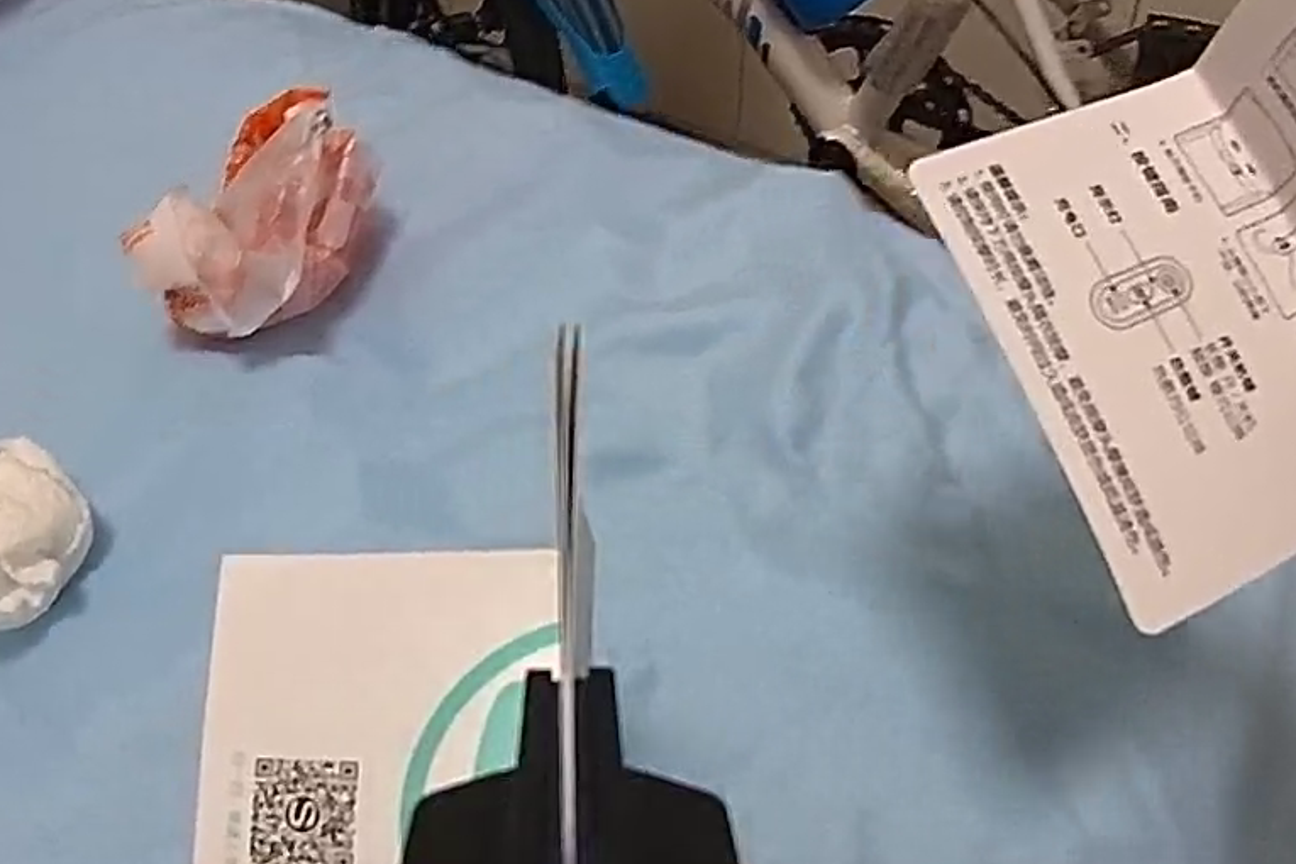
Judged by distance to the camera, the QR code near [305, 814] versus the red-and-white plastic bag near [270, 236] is closer.
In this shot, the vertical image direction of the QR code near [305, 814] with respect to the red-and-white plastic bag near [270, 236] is down.
